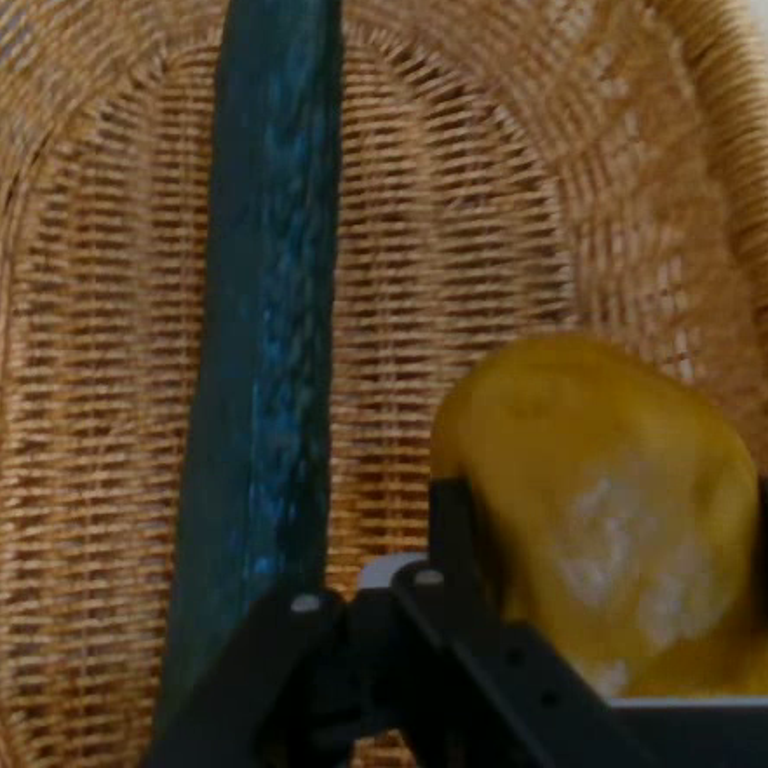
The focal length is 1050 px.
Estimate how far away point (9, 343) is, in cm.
31.8
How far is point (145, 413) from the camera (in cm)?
31.9
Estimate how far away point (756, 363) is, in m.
0.272
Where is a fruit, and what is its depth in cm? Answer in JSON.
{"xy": [617, 507], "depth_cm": 16.3}
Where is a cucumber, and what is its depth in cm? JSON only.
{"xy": [269, 314], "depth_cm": 27.3}
